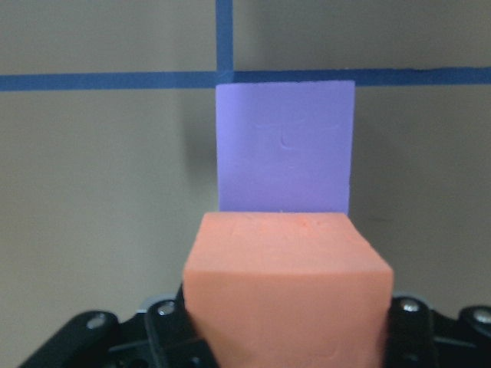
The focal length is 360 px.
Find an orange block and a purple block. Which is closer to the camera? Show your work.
Orange block: at (288, 290), depth ≈ 10.7 cm
Purple block: at (285, 133), depth ≈ 14.8 cm
Comparison: 10.7 < 14.8
Closer to the camera: orange block
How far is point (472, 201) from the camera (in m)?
0.219
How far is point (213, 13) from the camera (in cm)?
20.5
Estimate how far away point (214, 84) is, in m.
0.214
